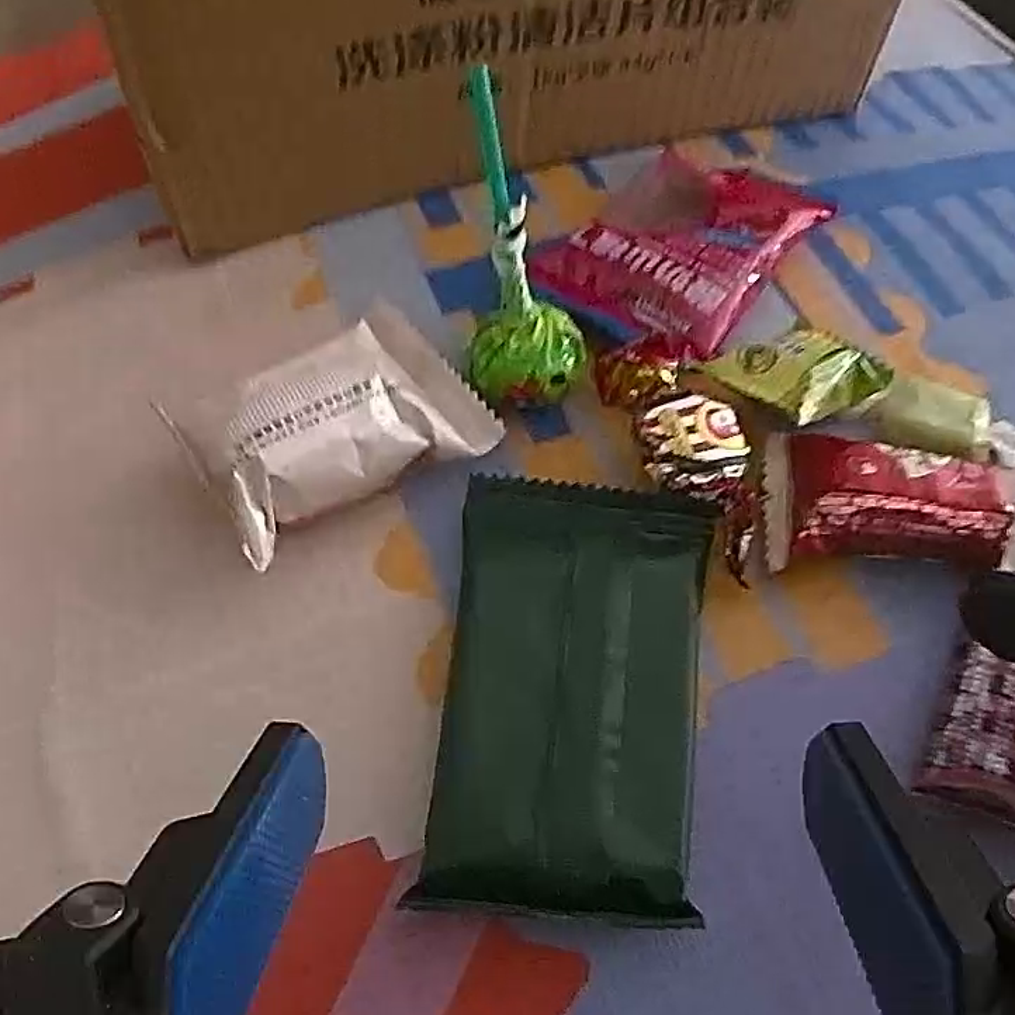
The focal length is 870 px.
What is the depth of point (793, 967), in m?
0.142
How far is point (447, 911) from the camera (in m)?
0.145
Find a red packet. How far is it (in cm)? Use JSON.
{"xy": [884, 516], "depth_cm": 17.1}
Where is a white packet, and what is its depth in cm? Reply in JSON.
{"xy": [329, 439], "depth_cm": 16.8}
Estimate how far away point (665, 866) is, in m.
0.142
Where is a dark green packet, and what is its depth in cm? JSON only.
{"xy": [568, 706], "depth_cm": 15.8}
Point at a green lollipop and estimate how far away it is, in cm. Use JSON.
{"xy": [526, 347], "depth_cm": 18.5}
